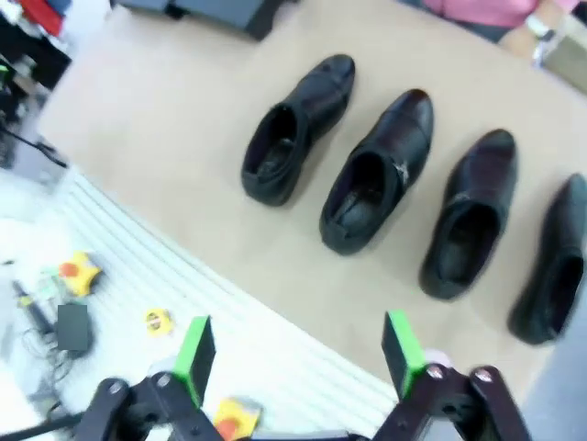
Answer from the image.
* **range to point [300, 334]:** 58.6 centimetres.
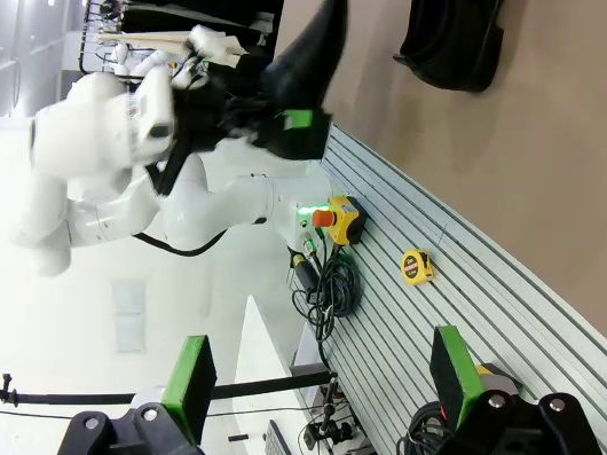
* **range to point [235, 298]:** 239.4 centimetres.
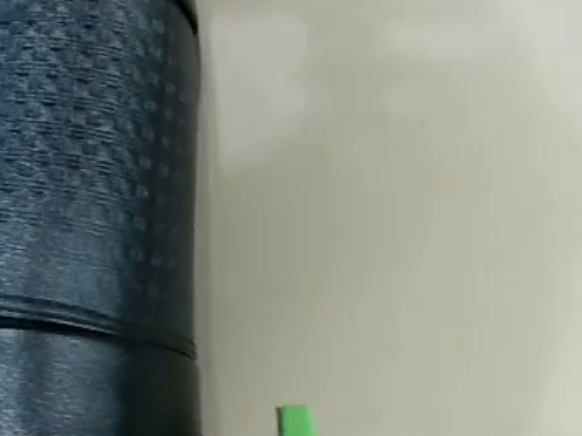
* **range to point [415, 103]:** 16.3 centimetres.
